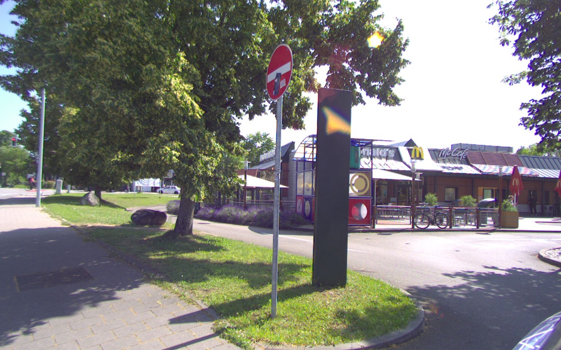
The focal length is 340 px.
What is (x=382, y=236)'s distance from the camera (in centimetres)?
1304

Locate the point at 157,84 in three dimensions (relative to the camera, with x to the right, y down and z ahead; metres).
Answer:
(-1.46, -1.04, 3.94)

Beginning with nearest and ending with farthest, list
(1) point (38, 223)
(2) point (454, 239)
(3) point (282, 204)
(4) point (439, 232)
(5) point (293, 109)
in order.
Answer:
(3) point (282, 204) → (5) point (293, 109) → (1) point (38, 223) → (2) point (454, 239) → (4) point (439, 232)

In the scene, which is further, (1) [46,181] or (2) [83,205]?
(1) [46,181]

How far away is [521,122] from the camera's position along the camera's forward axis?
1032cm

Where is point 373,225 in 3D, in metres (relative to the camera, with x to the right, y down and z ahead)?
(4.14, 2.19, 15.37)

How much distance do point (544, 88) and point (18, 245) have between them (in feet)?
42.8

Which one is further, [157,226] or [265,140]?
[265,140]

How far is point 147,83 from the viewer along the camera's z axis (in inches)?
159

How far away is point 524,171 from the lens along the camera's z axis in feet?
96.3

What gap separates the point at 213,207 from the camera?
1944 cm

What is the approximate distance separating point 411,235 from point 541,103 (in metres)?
6.29

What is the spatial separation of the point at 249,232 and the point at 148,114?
343 inches

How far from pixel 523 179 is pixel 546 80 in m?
26.2

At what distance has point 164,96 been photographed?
4.06 meters

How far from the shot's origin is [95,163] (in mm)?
4296

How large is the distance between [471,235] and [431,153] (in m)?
15.5

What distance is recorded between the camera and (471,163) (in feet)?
96.1

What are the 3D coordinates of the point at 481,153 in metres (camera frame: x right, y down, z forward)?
(17.17, -1.73, 30.08)

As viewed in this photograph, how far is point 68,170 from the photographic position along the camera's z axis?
2552 centimetres

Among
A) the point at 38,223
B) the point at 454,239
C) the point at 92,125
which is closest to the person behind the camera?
the point at 92,125

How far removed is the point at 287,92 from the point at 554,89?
904 cm
